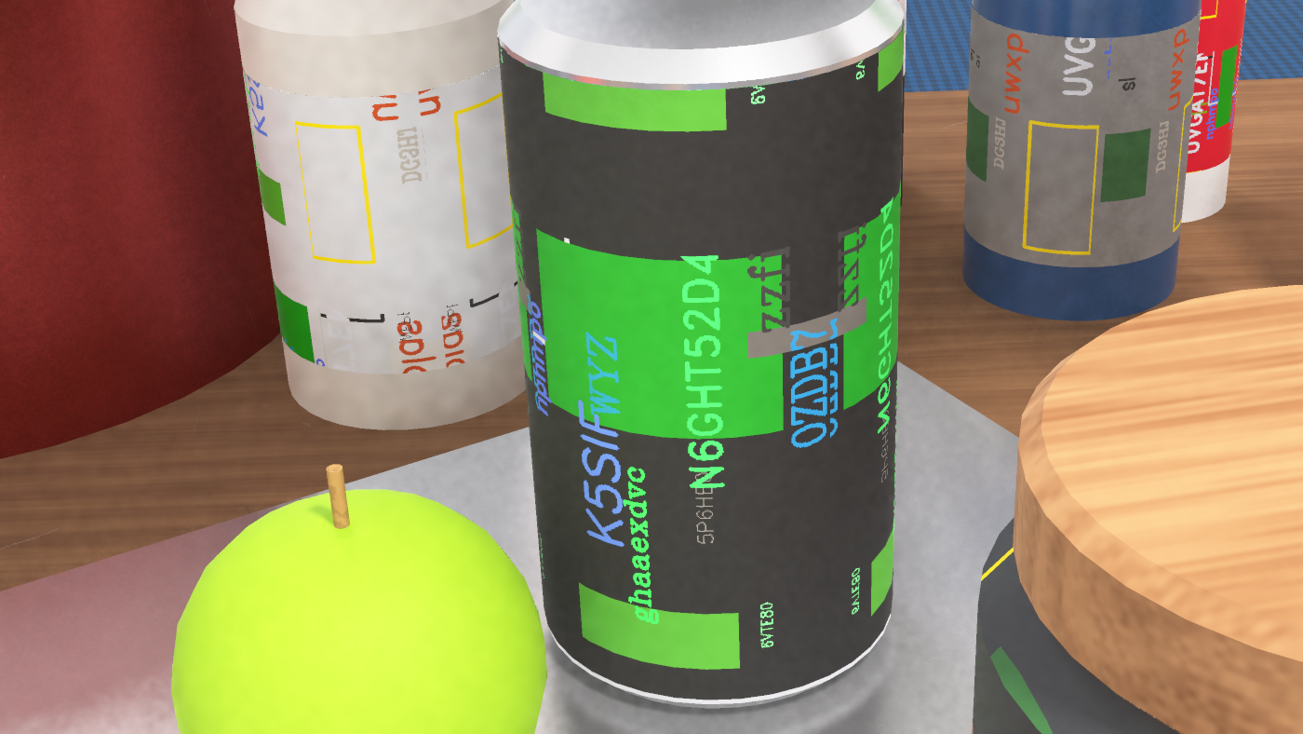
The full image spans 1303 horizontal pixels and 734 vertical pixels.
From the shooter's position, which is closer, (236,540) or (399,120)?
(236,540)

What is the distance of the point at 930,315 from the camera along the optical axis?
19.63 inches

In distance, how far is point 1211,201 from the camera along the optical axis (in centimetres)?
54.5

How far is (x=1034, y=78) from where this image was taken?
0.467 m

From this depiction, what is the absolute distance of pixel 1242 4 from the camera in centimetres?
52.3

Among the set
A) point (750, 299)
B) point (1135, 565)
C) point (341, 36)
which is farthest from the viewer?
point (341, 36)

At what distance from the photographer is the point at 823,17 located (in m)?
0.299

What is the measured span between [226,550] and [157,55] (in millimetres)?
175

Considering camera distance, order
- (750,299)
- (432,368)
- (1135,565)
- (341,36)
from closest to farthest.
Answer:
(1135,565), (750,299), (341,36), (432,368)

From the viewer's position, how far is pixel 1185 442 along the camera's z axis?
6.92 inches

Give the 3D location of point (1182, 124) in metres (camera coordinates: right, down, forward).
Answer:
(0.132, -0.060, 0.479)

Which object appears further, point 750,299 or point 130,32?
point 130,32

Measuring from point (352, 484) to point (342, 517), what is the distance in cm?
12.2

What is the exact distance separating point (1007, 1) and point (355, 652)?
0.258m

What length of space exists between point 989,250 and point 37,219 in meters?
0.234

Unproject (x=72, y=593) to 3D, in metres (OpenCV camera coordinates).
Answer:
(-0.116, 0.045, 0.385)

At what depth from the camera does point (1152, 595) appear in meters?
0.158

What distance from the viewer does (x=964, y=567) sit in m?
0.380

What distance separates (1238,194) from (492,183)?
0.783 feet

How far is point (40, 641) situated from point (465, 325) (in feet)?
0.408

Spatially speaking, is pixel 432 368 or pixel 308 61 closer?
pixel 308 61

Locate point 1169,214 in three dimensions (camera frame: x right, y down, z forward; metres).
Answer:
(0.131, -0.038, 0.488)

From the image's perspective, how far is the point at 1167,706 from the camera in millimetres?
160
